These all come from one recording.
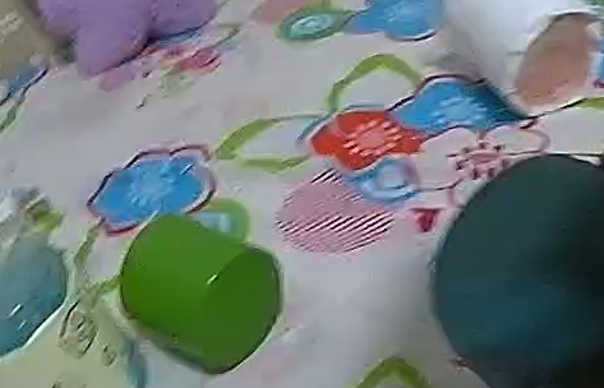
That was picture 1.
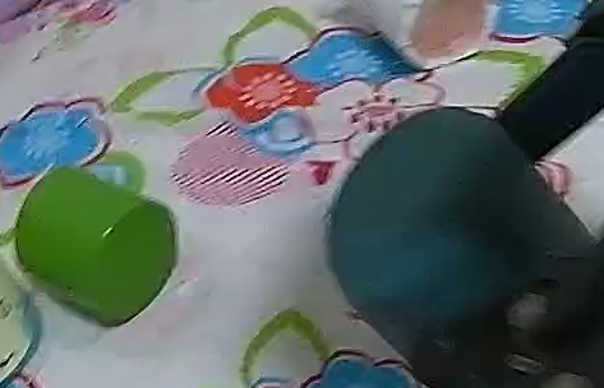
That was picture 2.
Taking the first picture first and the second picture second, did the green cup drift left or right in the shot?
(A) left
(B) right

(A)

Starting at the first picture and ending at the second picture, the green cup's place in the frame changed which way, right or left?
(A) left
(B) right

(A)

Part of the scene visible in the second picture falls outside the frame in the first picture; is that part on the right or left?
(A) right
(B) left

(A)

